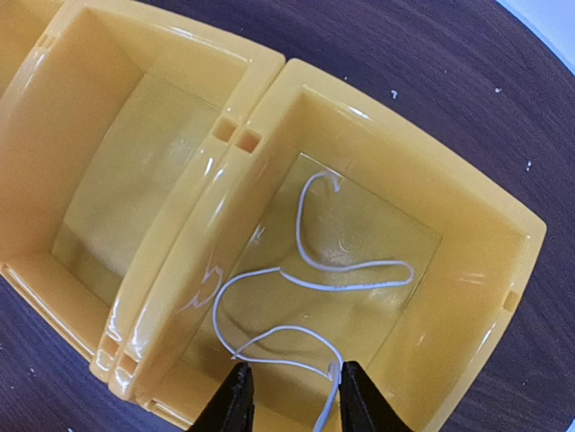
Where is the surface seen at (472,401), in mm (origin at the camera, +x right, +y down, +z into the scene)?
(127, 132, 160)

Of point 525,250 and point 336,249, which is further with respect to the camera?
point 336,249

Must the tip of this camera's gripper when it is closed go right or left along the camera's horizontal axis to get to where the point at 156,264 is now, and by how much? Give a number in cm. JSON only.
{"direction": "left", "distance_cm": 4.5}

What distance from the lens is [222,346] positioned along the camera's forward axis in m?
0.165

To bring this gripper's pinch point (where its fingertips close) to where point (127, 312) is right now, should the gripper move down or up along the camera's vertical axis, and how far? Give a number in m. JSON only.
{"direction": "up", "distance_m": 0.021}

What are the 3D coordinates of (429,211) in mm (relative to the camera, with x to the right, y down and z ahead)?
(68, -1, 140)

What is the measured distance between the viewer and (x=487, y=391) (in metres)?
0.160

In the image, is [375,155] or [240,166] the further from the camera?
[375,155]

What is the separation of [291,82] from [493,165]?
15.5cm

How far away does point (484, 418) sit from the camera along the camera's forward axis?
15.9 cm

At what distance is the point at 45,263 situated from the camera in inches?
6.03

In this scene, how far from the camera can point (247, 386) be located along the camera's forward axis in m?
0.087

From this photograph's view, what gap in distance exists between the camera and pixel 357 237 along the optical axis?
0.555 feet

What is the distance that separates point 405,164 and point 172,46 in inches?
4.20

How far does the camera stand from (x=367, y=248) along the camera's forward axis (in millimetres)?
168

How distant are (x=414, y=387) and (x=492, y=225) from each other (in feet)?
0.243

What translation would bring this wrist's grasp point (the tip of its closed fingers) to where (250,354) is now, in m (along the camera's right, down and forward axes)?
(-0.026, 0.027, 0.073)

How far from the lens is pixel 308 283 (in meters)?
0.168

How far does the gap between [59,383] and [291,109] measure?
0.843ft

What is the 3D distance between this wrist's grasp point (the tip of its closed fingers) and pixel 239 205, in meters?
0.062

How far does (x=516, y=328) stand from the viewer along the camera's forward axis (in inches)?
6.42

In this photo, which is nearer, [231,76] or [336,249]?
[231,76]

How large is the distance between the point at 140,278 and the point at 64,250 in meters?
0.131

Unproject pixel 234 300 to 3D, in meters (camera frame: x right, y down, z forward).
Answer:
(-0.032, 0.049, 0.167)

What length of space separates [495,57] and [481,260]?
17.1 cm
